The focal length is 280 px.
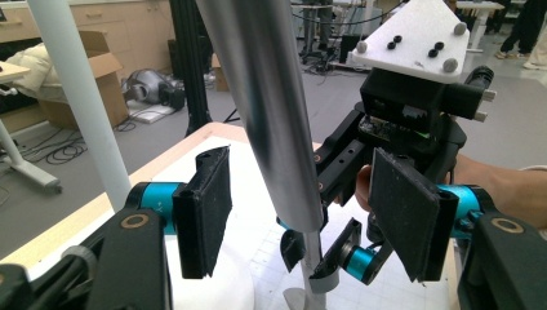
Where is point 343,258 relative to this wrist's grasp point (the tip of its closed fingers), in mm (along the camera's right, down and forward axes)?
(27, 46, 31)

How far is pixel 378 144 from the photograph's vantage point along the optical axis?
18.3cm

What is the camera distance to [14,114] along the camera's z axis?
1986 mm

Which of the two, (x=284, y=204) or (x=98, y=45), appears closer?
(x=284, y=204)

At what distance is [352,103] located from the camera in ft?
8.751

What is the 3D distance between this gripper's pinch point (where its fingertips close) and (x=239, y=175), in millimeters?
445

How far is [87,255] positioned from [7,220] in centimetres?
174.2

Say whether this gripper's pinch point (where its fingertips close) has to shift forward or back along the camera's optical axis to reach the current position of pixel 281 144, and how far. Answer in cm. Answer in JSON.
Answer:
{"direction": "back", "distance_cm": 3.7}

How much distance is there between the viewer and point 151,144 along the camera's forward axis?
1.914 metres

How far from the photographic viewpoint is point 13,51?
6.231 feet

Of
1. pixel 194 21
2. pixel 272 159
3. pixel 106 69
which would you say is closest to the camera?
pixel 272 159

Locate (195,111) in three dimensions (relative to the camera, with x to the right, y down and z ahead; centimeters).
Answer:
(-40.9, -22.7, 146.5)

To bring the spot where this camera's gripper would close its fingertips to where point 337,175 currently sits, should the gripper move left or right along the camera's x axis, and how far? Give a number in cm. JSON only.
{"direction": "right", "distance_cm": 3.0}

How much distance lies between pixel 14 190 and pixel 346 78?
10.271 ft

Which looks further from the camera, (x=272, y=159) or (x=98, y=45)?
(x=98, y=45)

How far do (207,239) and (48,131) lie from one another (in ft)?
8.465

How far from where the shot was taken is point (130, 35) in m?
2.637

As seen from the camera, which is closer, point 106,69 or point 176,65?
point 106,69

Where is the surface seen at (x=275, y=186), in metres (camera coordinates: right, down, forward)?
(0.001, 0.010, 0.087)

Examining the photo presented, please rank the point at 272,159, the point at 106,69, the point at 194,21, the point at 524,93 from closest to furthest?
the point at 272,159 < the point at 194,21 < the point at 106,69 < the point at 524,93

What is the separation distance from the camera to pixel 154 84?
2.349 meters

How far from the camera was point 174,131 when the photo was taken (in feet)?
6.809

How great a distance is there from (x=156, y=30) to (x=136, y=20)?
0.262m

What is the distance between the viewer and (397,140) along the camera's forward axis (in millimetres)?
173

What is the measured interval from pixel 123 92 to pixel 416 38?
8.566 feet

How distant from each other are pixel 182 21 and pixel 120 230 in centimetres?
137.6

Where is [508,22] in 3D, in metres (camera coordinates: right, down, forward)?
(3.497, -1.970, 4.137)
